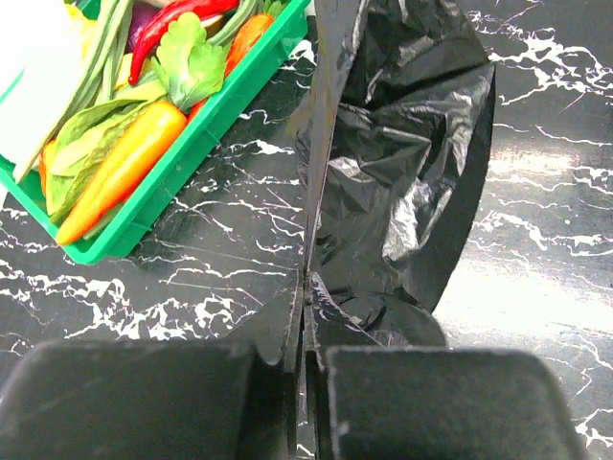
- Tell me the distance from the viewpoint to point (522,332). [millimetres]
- Maybe 327 millimetres.
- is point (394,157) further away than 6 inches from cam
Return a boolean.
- true
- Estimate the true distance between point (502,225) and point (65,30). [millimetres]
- Close to 473 millimetres.
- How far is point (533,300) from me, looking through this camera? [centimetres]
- It's about 33.1 centimetres away.
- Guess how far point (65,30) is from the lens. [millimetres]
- 374 millimetres, roughly.
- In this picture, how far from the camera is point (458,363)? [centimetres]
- Close to 3.5 centimetres.
